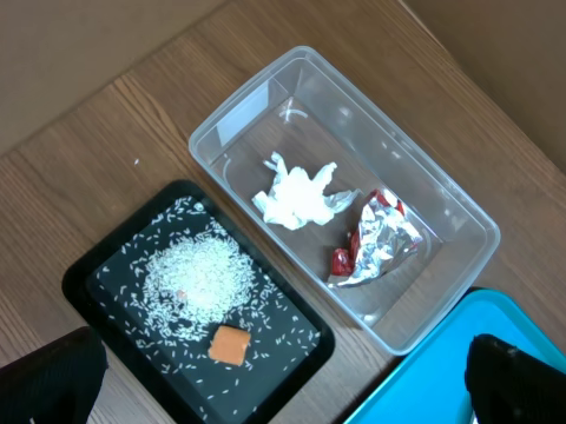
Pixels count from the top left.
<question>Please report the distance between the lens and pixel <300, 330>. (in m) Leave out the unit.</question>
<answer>0.465</answer>
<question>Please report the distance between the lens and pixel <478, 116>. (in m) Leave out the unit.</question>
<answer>0.552</answer>
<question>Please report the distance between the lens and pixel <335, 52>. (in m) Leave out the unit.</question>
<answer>0.550</answer>
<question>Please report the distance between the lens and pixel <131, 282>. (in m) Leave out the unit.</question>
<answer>0.456</answer>
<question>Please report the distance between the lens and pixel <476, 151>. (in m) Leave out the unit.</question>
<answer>0.541</answer>
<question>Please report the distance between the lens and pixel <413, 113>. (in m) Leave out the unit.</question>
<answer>0.542</answer>
